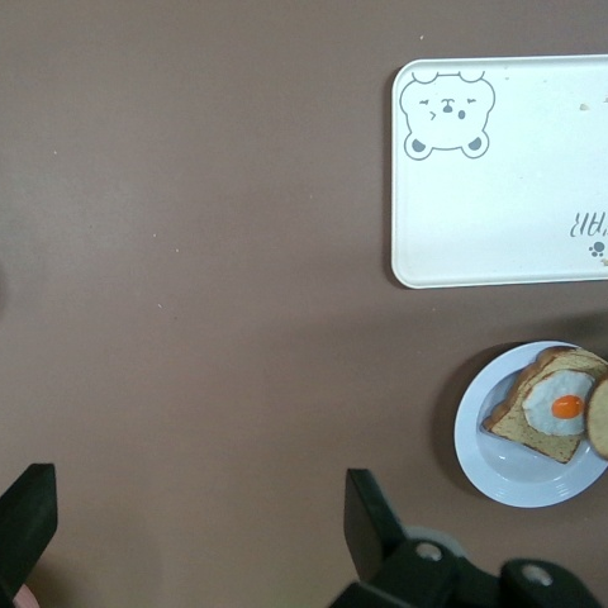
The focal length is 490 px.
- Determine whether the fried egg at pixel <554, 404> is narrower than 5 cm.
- nope
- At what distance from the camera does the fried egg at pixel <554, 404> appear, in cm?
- approx. 58.7 cm
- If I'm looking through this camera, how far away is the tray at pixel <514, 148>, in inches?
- approx. 23.2 in
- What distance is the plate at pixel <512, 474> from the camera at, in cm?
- approx. 63.2 cm
